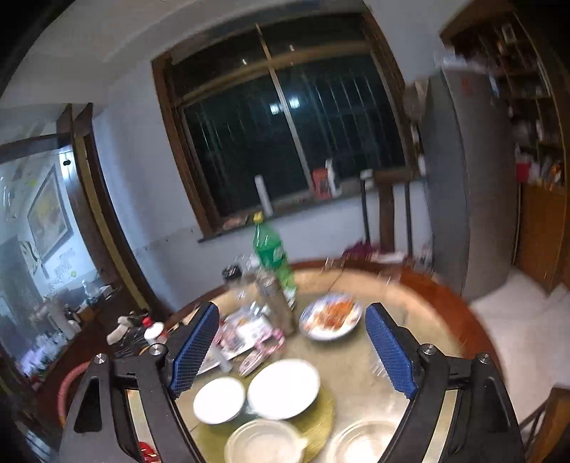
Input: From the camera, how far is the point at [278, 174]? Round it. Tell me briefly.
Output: 1.6 metres, roughly.
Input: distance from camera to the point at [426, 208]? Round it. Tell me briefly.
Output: The depth is 1.6 metres.
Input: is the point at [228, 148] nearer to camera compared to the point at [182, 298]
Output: Yes
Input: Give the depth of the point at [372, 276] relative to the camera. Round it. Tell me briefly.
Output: Roughly 0.8 metres.
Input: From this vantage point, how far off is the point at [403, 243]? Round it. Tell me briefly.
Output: I'd say 1.4 metres.
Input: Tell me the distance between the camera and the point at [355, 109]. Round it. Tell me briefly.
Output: Looks like 1.4 metres.
